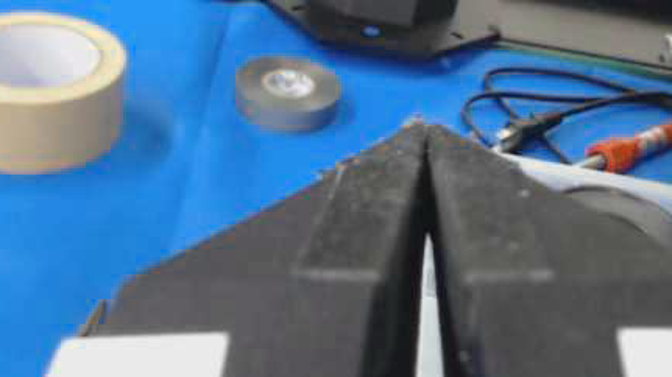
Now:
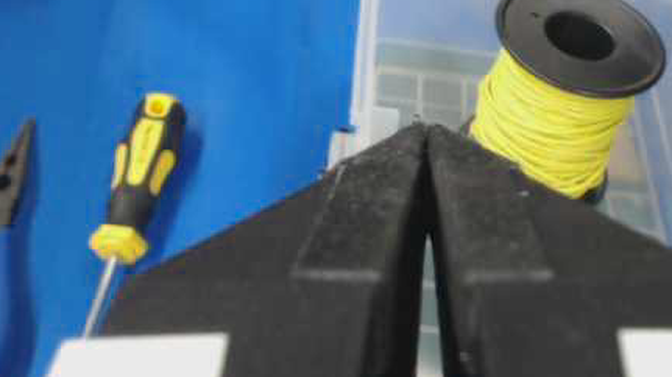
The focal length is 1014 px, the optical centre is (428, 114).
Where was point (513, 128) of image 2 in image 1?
hidden
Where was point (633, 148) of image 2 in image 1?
hidden
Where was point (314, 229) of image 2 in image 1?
on the gripper
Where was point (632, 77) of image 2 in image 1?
hidden
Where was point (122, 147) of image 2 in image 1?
hidden
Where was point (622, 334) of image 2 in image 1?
on the gripper
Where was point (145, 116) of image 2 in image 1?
hidden
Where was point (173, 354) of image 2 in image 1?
on the gripper
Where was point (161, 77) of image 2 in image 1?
hidden
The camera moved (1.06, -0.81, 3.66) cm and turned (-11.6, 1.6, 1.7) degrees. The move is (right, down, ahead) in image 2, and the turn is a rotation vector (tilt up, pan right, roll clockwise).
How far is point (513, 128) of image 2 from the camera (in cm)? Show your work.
Same point in image 1: hidden, so can't triangulate
Depth: about 42.2 cm
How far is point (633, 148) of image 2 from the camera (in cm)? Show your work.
Same point in image 1: hidden, so can't triangulate
Depth: about 52.3 cm
